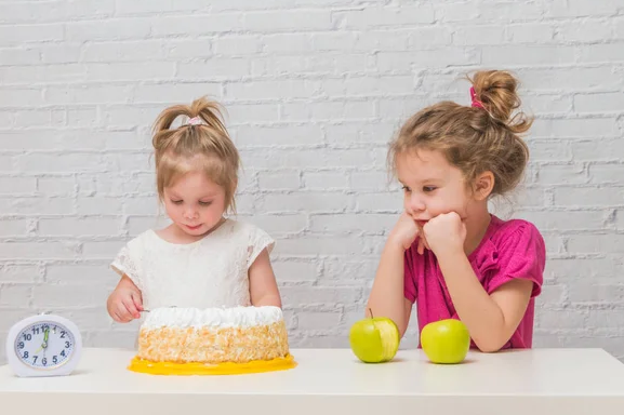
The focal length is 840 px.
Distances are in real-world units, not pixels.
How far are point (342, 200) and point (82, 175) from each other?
0.93 metres

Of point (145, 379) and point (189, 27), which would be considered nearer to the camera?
point (145, 379)

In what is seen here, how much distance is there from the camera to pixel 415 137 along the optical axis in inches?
80.1

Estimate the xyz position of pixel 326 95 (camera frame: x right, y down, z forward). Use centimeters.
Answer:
(5, -38, 288)

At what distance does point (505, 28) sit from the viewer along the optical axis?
2.80 meters

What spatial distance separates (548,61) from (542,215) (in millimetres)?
512

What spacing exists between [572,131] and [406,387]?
1.73m

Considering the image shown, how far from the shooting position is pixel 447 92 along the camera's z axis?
9.26 feet

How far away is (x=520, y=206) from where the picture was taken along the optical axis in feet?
9.09

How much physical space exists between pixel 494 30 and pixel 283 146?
2.64ft

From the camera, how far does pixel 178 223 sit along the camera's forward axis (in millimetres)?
2254

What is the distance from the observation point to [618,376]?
136cm

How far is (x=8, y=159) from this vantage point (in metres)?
3.03

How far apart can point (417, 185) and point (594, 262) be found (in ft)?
3.43

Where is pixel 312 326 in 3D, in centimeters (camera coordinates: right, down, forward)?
(0, 41, 289)

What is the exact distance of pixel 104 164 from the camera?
298 cm

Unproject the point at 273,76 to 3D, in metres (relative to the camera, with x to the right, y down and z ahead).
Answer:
(-0.13, -0.45, 2.91)

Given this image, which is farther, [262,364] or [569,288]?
[569,288]

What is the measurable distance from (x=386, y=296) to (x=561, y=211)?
1018mm

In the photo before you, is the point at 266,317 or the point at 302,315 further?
the point at 302,315

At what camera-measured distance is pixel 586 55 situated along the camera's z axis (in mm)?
2766
